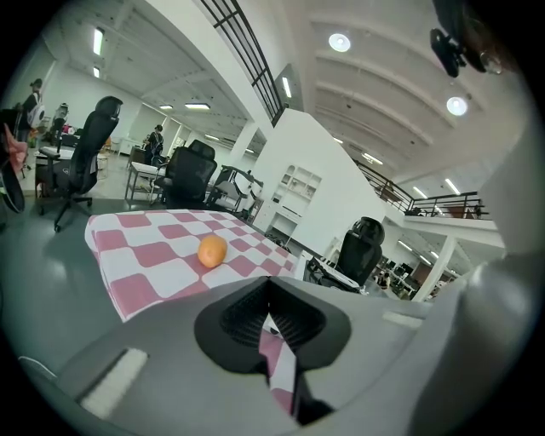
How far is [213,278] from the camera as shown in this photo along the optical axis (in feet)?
0.820

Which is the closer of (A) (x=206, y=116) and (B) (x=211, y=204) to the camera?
(B) (x=211, y=204)

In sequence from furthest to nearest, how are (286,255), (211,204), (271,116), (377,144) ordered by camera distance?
(377,144) > (271,116) > (211,204) > (286,255)

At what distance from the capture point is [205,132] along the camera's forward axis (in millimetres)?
4537

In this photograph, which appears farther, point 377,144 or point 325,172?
point 377,144

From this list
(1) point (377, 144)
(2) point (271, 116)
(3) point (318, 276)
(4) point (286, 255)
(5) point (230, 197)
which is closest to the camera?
(3) point (318, 276)

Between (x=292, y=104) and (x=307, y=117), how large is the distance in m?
2.889

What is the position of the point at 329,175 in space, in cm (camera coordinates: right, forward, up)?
(161.7, 310.9, 104.9)

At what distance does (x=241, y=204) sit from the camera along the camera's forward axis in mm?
2848

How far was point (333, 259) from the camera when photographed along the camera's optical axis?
304.8 centimetres

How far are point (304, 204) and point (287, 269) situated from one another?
3057 millimetres

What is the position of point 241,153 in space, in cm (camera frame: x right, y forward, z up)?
(-67.5, 298.8, 154.9)

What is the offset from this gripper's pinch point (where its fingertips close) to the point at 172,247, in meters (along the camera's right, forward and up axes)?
(-0.236, 0.149, -0.022)

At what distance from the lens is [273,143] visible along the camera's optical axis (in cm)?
352.0

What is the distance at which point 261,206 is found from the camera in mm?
3135

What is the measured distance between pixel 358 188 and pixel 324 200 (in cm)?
101.4

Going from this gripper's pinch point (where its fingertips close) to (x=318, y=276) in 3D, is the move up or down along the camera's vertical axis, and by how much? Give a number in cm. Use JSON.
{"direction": "down", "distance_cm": 11.5}

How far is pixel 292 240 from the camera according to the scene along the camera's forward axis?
346.8cm

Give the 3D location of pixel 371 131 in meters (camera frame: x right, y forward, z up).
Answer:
(4.901, 4.455, 4.002)

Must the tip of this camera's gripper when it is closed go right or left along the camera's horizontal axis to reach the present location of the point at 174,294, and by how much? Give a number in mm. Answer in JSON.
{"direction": "left", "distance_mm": 166}

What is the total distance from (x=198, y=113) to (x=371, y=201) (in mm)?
6473

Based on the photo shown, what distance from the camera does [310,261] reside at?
0.376 metres

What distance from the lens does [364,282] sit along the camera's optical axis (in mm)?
699

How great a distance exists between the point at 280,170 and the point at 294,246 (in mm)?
2103

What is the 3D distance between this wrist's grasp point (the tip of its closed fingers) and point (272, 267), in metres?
0.327

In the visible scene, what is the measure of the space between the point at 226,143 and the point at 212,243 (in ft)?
19.613

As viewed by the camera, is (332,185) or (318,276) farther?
(332,185)
